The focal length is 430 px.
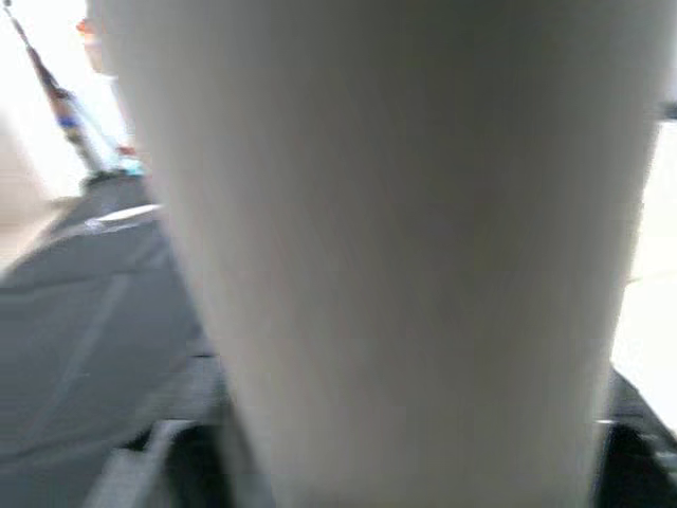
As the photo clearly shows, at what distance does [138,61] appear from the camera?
0.136 ft

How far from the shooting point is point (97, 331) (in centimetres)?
34.9

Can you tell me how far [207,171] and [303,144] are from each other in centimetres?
1.1

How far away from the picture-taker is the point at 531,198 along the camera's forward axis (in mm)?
41

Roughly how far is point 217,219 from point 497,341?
0.034 m

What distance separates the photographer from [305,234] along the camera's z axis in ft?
0.141

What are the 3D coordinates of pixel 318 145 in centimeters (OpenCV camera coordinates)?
(-0.2, -1.0, 3.9)

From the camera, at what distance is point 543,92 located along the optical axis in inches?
1.49

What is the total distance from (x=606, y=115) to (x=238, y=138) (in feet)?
0.116

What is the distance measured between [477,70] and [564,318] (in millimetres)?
29

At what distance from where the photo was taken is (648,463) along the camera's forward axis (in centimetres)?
5.7

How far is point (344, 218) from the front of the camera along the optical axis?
0.137ft

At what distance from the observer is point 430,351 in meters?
0.047

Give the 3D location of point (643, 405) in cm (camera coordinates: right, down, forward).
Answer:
(4.4, 2.2, 6.0)

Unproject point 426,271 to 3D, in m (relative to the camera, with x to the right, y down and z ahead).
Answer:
(0.009, 0.002, 0.043)

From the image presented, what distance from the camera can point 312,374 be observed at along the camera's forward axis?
5.1 cm
